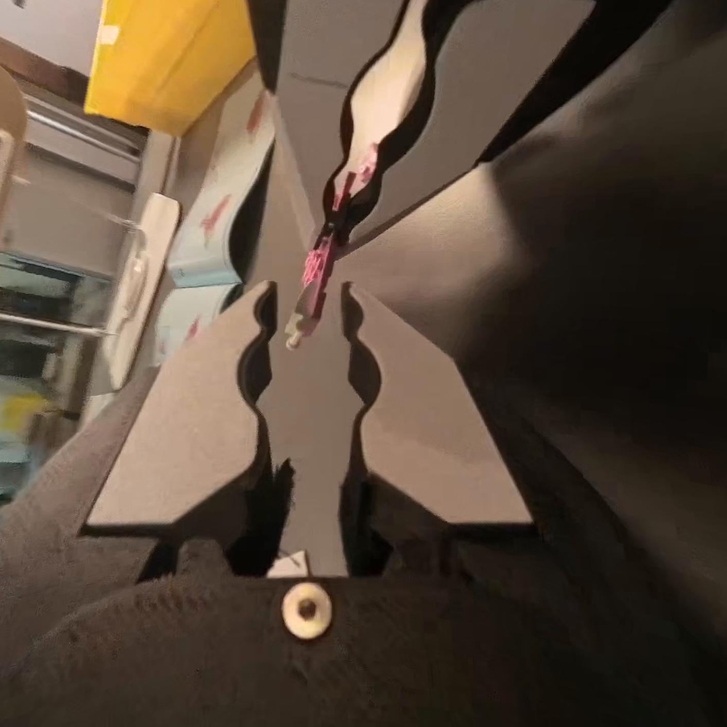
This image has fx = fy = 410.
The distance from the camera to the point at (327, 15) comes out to 85 millimetres.
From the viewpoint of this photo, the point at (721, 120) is 108 millimetres away.
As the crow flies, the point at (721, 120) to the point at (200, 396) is 139 millimetres.
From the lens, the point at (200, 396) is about 84 millimetres away.
